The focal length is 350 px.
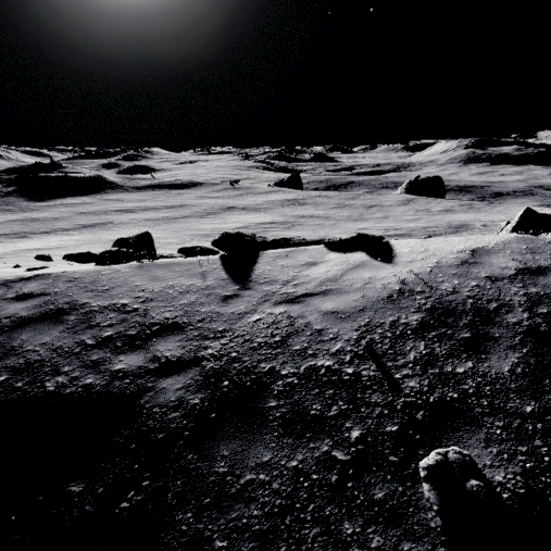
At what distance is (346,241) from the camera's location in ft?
28.7

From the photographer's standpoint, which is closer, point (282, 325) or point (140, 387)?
point (140, 387)

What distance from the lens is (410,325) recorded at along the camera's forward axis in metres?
4.89

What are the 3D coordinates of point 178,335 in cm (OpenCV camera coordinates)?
(-149, 92, 562)

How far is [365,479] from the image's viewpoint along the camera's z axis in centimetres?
316

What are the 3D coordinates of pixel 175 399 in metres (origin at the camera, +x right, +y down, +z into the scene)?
(-1.18, 1.47, 4.37)

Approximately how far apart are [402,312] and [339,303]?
992 mm

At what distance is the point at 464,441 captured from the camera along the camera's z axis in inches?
130

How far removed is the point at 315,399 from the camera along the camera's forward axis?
13.2 feet

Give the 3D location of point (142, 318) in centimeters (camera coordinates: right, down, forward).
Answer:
(-223, 72, 611)

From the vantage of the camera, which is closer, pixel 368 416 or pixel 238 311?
pixel 368 416

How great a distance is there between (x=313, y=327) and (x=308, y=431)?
68.4 inches

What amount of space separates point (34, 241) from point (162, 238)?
19.4 m

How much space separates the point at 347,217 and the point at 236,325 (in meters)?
60.1

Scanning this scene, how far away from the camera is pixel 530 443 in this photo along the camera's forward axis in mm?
3186

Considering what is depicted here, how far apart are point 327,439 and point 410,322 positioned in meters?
2.21

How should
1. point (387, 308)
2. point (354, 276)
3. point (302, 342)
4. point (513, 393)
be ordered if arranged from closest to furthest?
1. point (513, 393)
2. point (302, 342)
3. point (387, 308)
4. point (354, 276)

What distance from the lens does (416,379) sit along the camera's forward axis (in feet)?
13.2

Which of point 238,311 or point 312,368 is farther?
point 238,311

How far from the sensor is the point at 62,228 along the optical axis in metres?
61.6

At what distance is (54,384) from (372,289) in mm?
4778

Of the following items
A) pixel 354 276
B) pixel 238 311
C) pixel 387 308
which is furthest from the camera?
pixel 354 276

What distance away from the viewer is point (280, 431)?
372cm
